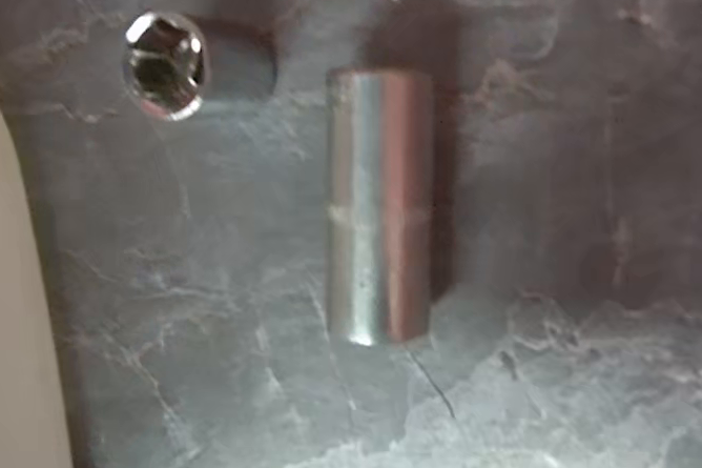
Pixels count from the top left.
[request] How wide does the longer silver socket near (x=383, y=102) measure, in cm? Digits only.
[reply] 1.9
[request] From this vantage point, how far off is the longer silver socket near (x=383, y=102), in cm? Digits only.
[reply] 12.2
[request] What is the real-world size of the longer silver socket near (x=383, y=102) at its longest, in cm? Digits only.
[reply] 4.5
[request] Judging from the image, how far is the longer silver socket near (x=383, y=102) from the thin socket near (x=193, y=72), in cm? Digits only.
[reply] 3.3
